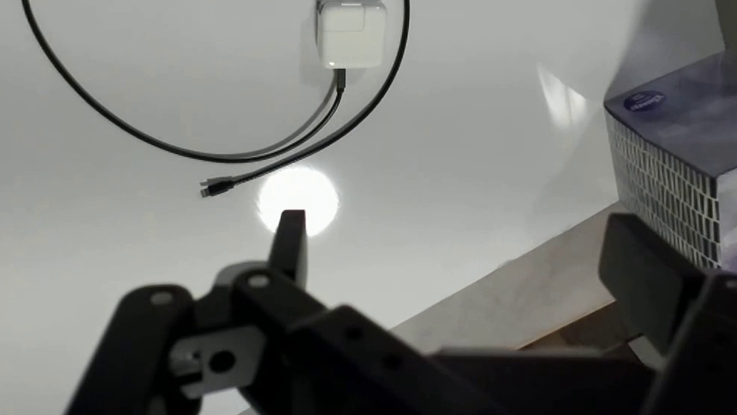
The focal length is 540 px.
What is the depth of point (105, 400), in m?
0.08
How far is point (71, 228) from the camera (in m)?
0.44
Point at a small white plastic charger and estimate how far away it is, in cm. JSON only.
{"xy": [349, 20], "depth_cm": 36.6}
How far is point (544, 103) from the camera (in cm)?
46.1
